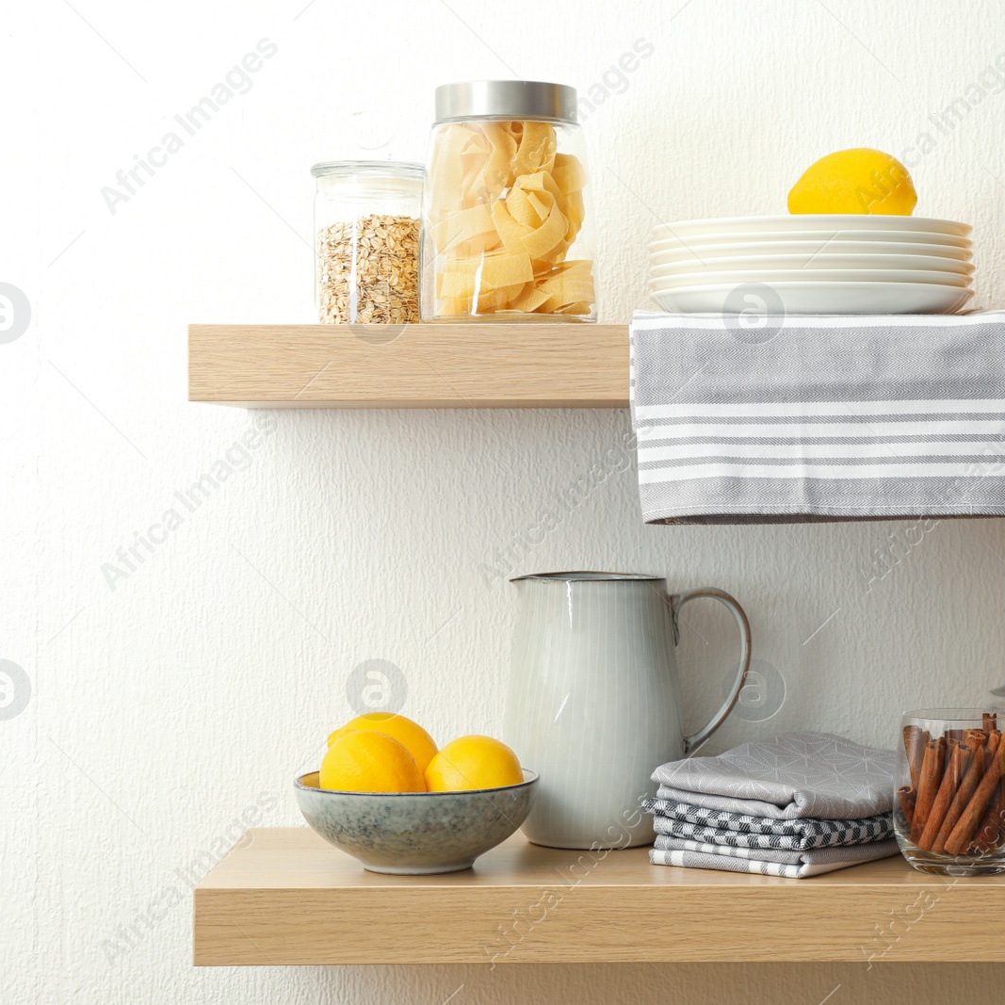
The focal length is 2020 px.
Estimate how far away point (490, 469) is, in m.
1.52
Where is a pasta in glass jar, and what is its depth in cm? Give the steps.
Position in the image: (508, 206)
Opposite edges: (505, 80), (508, 318)
Size in pixels = sqrt((508 - 505)^2 + (318 - 80)^2) = 238 px
True size: about 16.1 cm
Depth = focal length * true size / size in pixels = 2020 * 16.1 / 238 = 136.6 cm
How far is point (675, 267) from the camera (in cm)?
137.3
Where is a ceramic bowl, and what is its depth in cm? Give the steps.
Position in the image: (414, 823)
Opposite edges: (306, 820), (520, 823)
Size in pixels = sqrt((520 - 306)^2 + (823 - 820)^2) = 214 px
True size: about 14.0 cm
Depth = focal length * true size / size in pixels = 2020 * 14.0 / 214 = 132.1 cm
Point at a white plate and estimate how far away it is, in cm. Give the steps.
Position in the image: (819, 299)
Opposite edges: (651, 299), (973, 293)
Size in pixels = sqrt((973 - 651)^2 + (299 - 293)^2) = 322 px
True size: about 21.4 cm
Depth = focal length * true size / size in pixels = 2020 * 21.4 / 322 = 134.2 cm
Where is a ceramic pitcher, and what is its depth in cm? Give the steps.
Position in the image: (601, 700)
Opposite edges: (583, 847), (616, 573)
Size in pixels = sqrt((616 - 583)^2 + (847 - 573)^2) = 276 px
True size: about 19.3 cm
Depth = focal length * true size / size in pixels = 2020 * 19.3 / 276 = 141.3 cm
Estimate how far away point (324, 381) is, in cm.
132.2
